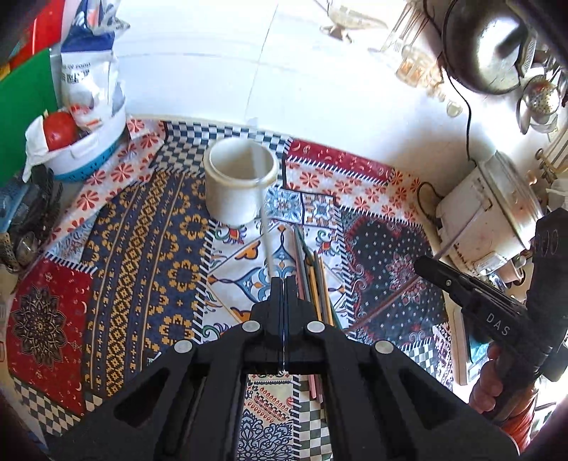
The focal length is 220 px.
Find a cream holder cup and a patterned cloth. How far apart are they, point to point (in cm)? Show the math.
Cream holder cup: at (233, 202), depth ≈ 25.4 cm
Patterned cloth: at (148, 237), depth ≈ 25.2 cm
Offset in the image plane ≈ 12.9 cm
Depth offset = 25.4 - 25.2 = 0.2 cm
Total distance = √(offset in the image plane² + depth offset²) = √(12.9² + 0.2²) = 12.9 cm
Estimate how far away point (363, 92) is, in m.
0.308
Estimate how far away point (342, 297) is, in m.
0.296
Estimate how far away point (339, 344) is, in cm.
6.5
